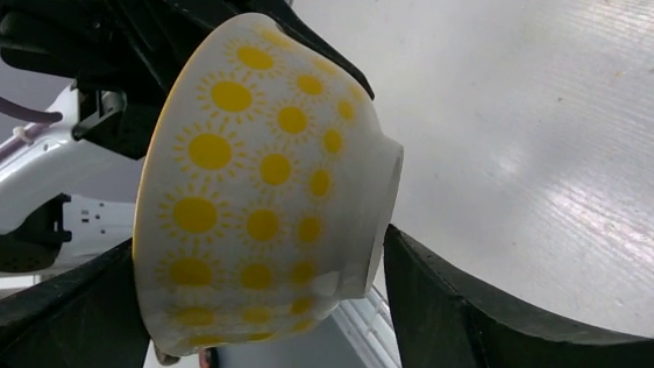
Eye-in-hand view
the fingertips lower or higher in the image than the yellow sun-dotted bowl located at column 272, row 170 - lower
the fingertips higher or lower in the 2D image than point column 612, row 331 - higher
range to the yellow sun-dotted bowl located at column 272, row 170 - 116 millimeters
